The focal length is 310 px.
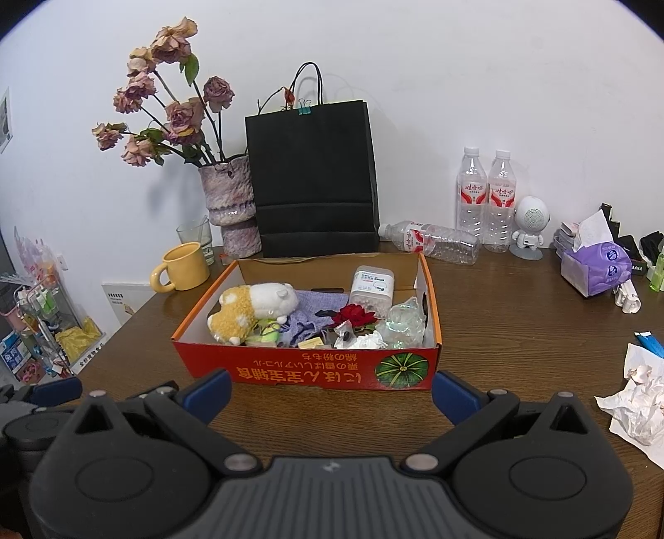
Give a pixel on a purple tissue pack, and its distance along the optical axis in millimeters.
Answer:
[596,268], 399 millimeters

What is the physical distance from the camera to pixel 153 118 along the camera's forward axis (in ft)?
2.15

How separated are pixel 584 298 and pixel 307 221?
22.82 inches

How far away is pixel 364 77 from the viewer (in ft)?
1.73

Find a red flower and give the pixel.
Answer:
(353,315)

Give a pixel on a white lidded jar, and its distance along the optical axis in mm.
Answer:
(372, 286), 461 mm

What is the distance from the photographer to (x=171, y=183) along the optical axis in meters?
0.79

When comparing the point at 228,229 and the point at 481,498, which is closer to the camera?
the point at 481,498

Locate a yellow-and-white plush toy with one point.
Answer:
(249, 307)

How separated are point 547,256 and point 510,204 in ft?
0.54

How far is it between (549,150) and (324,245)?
55.9 centimetres

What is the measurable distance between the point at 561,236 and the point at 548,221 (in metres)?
0.07

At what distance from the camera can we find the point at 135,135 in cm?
48.2

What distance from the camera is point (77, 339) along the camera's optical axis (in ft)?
4.27

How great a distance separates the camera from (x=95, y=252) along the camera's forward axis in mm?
1049

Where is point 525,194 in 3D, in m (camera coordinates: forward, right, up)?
(0.573, 0.436, 0.239)

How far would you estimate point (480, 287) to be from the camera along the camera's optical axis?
51.4 centimetres

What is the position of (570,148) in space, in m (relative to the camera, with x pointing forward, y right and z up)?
(0.475, 0.534, 0.339)

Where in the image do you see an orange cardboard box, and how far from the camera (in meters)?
(291, 371), 0.352 meters

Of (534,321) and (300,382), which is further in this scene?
(534,321)

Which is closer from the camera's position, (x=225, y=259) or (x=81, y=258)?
(x=225, y=259)

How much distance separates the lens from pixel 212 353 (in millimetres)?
354
